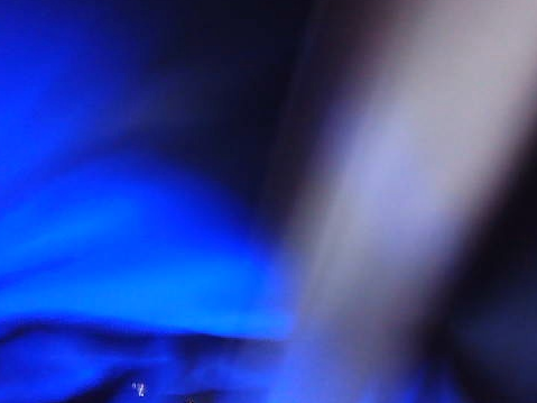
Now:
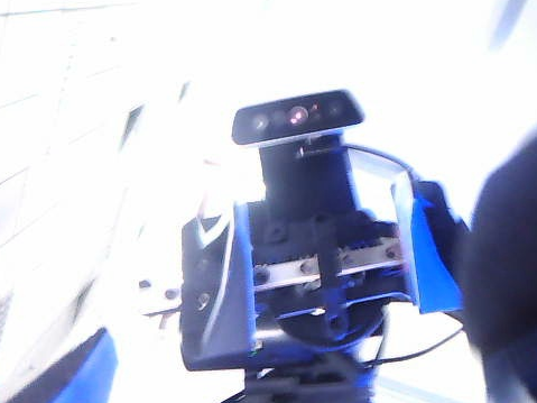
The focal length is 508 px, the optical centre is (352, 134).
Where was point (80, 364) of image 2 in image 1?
on the gripper
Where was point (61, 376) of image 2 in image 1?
on the gripper
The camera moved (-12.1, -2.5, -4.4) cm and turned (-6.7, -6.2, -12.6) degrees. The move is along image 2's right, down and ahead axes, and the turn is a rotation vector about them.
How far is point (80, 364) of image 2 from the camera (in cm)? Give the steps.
In image 1: it moves with the camera, so can't triangulate
Depth by eye ≈ 8.1 cm
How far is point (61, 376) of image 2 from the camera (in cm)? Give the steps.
In image 1: it moves with the camera, so can't triangulate
Depth by eye ≈ 7.8 cm
